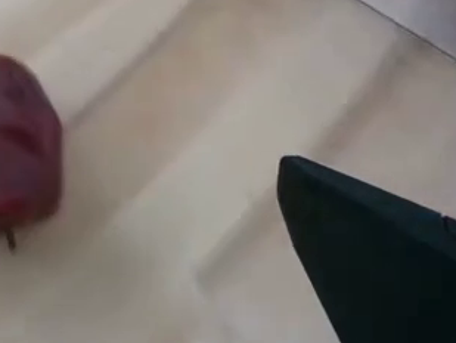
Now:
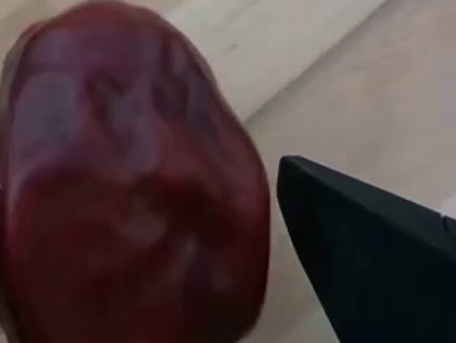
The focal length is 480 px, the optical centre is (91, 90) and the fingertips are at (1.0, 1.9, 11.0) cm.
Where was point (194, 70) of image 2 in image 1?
[26, 80]
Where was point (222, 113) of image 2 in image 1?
[41, 99]
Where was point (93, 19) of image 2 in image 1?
out of view
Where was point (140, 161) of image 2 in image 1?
[0, 120]
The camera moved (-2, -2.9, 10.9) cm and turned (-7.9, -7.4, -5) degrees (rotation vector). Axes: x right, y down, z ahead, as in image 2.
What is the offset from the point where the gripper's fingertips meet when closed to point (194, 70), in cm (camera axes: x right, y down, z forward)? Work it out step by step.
In image 1: (26, 80)
Lens distortion: small
Without the rotation = (26, 80) rotated by (7.9, 7.4, 5) degrees = (92, 11)
Disparity in x = 92 - 194 = -102 px
Pixels from centre = 92 - 91 = 1 px
Depth = (focal length * move right - pixels from centre * move ahead) / disparity = (480 * (-2) - 1 * 10.9) / (-102) = (-960 - 10.9) / (-102) = -970.9 / (-102) = 9.5 cm
Right of the camera = (x - centre x) * depth / focal length = (194 - 91) * 9.5 / 480 = 2.0 cm
Down from the camera = (y - centre y) * depth / focal length = (70 - 90) * 9.5 / 480 = -0.4 cm
Offset = (right, down, depth) - fingertips = (2.0, -0.4, 9.5) - (1.0, 1.9, 11.0) = (1.0, -2.3, -1.5) cm
Between the fingers? no
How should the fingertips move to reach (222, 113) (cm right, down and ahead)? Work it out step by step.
In image 1: (41, 99)
Lens distortion: small
Without the rotation = (41, 99) rotated by (7.9, 7.4, 5) degrees = (105, 31)
Disparity in x = 105 - 222 = -117 px
Pixels from centre = 105 - 91 = 14 px
Depth = (focal length * move right - pixels from centre * move ahead) / disparity = (480 * (-2) - 14 * 10.9) / (-117) = (-960 - 152.6) / (-117) = -1112.6 / (-117) = 9.5 cm
Right of the camera = (x - centre x) * depth / focal length = (222 - 91) * 9.5 / 480 = 2.6 cm
Down from the camera = (y - centre y) * depth / focal length = (113 - 90) * 9.5 / 480 = 0.5 cm
Offset = (right, down, depth) - fingertips = (2.6, 0.5, 9.5) - (1.0, 1.9, 11.0) = (1.6, -1.4, -1.5) cm
Between the fingers? no
